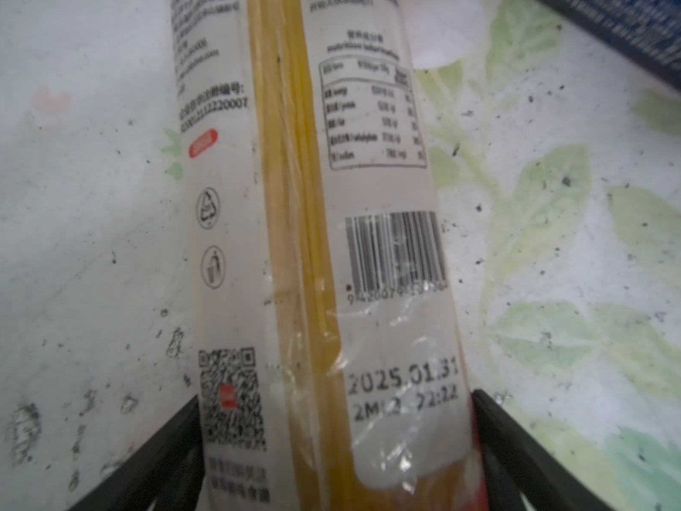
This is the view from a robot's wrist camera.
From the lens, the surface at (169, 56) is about 116 mm away.
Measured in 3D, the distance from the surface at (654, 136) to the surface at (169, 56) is 196 mm.
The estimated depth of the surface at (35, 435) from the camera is 102 mm.
